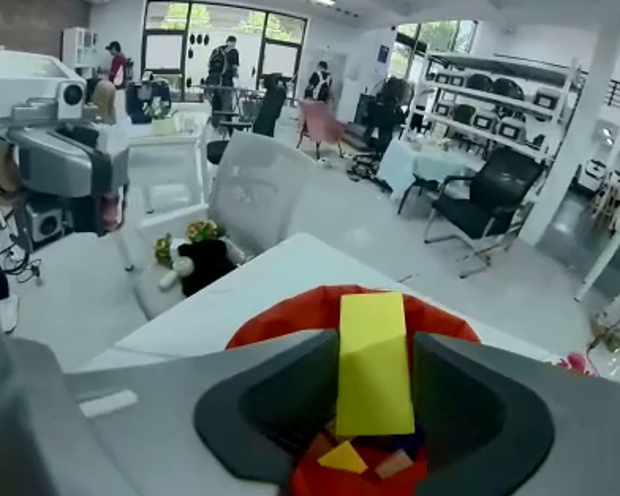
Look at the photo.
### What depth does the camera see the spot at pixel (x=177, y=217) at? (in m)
About 0.94 meters.

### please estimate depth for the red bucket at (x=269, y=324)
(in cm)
About 19 centimeters.

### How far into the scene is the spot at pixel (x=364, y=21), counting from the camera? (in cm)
About 400 centimeters.

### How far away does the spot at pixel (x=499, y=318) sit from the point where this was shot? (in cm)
About 129 centimeters.

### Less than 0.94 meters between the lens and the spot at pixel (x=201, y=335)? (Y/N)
Y.

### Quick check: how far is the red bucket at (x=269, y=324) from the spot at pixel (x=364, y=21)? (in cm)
About 659 centimeters.

